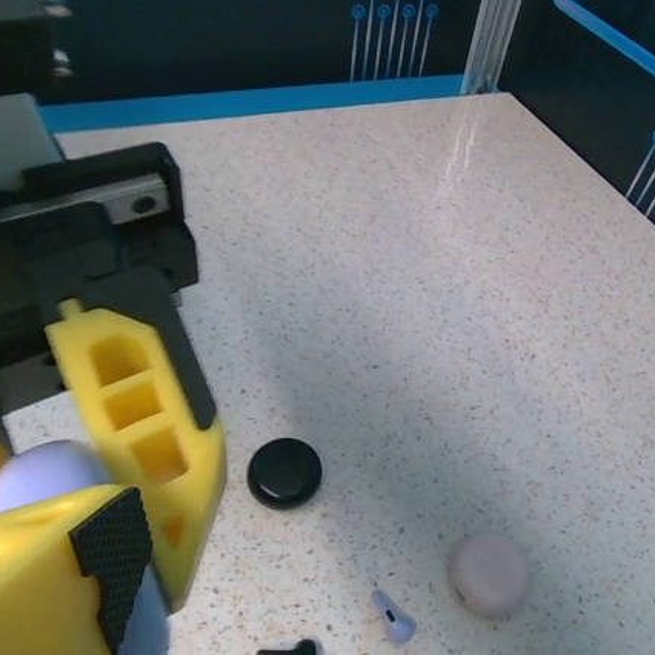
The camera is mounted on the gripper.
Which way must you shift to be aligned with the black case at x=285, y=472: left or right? Going by the photo, left.
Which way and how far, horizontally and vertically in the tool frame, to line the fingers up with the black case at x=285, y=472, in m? You'd move 0.089 m left and 0.207 m down.
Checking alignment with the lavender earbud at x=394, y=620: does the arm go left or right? Left, no doubt.
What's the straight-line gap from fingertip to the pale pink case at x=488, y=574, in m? About 0.313 m straight-line.
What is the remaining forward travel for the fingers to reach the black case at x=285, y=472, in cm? Roughly 23.1 cm.
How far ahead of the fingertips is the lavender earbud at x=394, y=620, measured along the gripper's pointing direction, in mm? It's 160 mm.
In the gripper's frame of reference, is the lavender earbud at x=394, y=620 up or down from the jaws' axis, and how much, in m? The gripper should go 0.254 m down.
